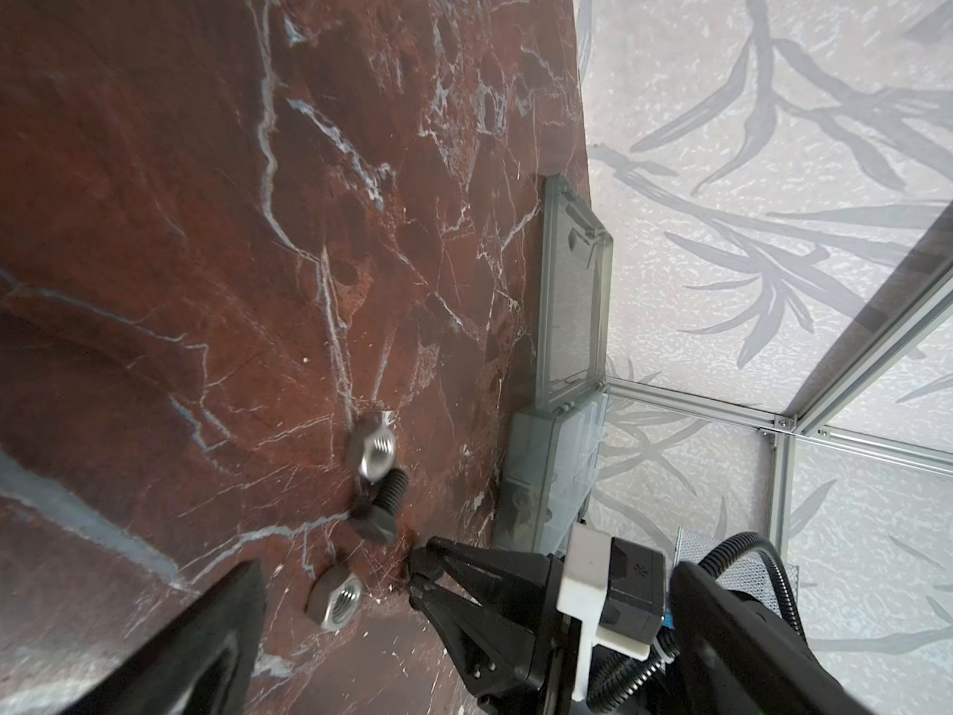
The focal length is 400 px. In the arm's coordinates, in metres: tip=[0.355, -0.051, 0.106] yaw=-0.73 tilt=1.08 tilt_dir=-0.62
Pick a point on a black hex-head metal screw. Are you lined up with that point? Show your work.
Black hex-head metal screw: pixel (374, 515)
Spot straight below the gripper: (215, 466)
Offset right in the picture ≈ 0.064 m
Offset up in the picture ≈ -0.066 m
Picture right, in the arm's axes = (cos(yaw), sin(yaw)) = (cos(-0.73), sin(-0.73)) = (0.745, -0.667)
Picture up, in the arm's axes = (-sin(yaw), cos(yaw)) = (0.667, 0.745)
Move = offset right × picture right + offset up × picture up = 0.064 × (0.745, -0.667) + (-0.066) × (0.667, 0.745) = (0.004, -0.092) m
Target = tip + move = (0.355, -0.051) + (0.004, -0.092) = (0.359, -0.143) m
Length of the move = √(0.004² + (-0.092)²) = 0.092 m
Lined up (within 0.02 m)? 0.092 ≥ 0.02, so no
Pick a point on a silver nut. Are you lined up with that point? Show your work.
Silver nut: pixel (371, 445)
Spot straight below the gripper: (215, 466)
Offset right in the picture ≈ 0.074 m
Offset up in the picture ≈ -0.033 m, after correcting for the viewing angle (in raw pixels, the point is above the landing spot)
Picture right, in the arm's axes = (cos(yaw), sin(yaw)) = (cos(-0.73), sin(-0.73)) = (0.745, -0.667)
Picture up, in the arm's axes = (-sin(yaw), cos(yaw)) = (0.667, 0.745)
Move = offset right × picture right + offset up × picture up = 0.074 × (0.745, -0.667) + (-0.033) × (0.667, 0.745) = (0.033, -0.074) m
Target = tip + move = (0.355, -0.051) + (0.033, -0.074) = (0.388, -0.125) m
Length of the move = √(0.033² + (-0.074)²) = 0.081 m
Lined up (within 0.02 m)? 0.081 ≥ 0.02, so no
